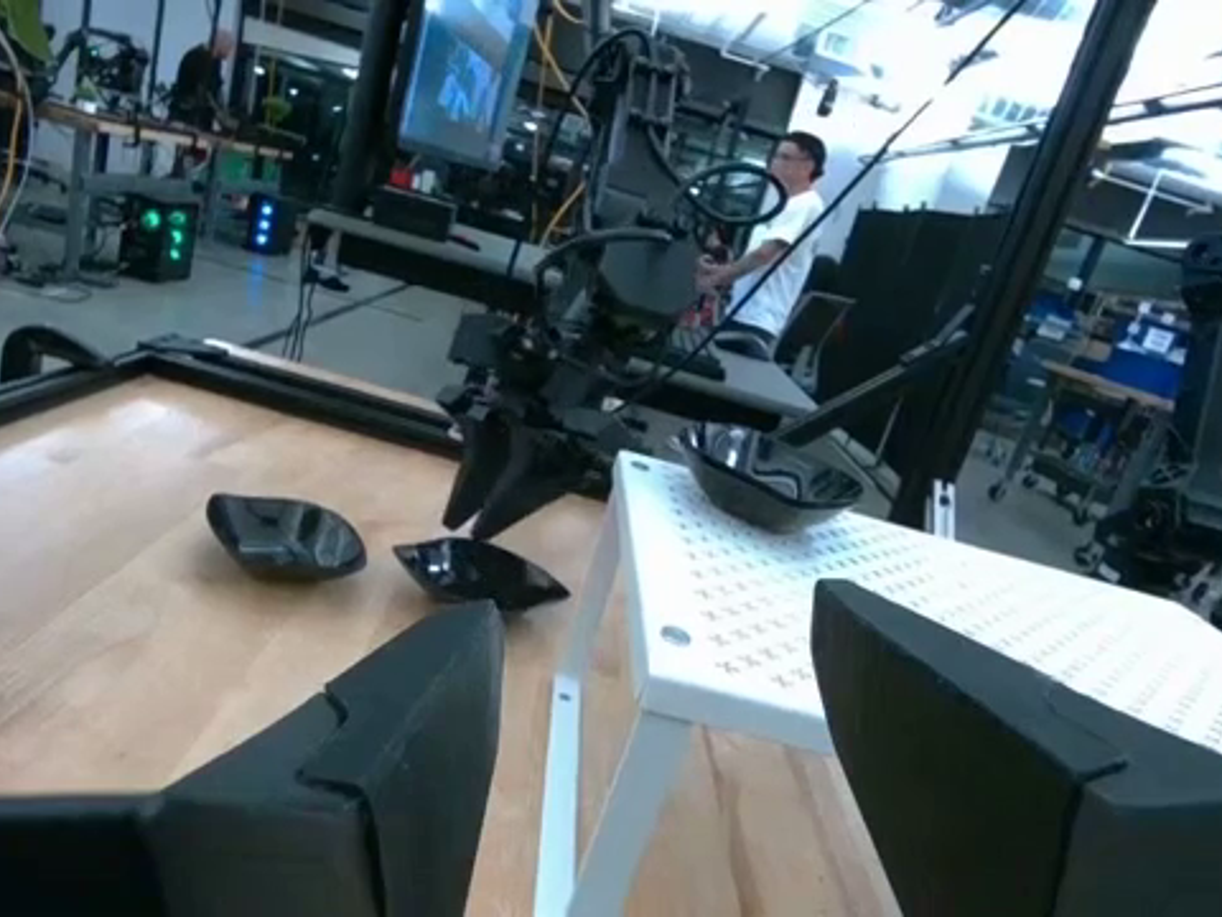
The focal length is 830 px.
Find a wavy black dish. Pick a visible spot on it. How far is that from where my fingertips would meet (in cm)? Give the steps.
Where the fingertips would meet: pixel (651, 612), depth ≈ 11.0 cm
Wavy black dish: pixel (288, 538), depth ≈ 47.3 cm
Ahead = object depth − fingertip depth = 47.3 − 11.0 = 36.3 cm
Right of the fingertips ≈ -17.4 cm
Down from the fingertips ≈ 2.1 cm
Straight-line distance = √(ahead² + right² + down²) = √(36.3² + (-17.4)² + 2.1²) = 40.3 cm
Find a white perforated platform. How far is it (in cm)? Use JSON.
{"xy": [724, 576], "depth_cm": 29.7}
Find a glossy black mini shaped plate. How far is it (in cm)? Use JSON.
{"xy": [469, 571], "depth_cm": 50.1}
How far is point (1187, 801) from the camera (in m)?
0.05
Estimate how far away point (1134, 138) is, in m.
4.30
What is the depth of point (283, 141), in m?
4.58
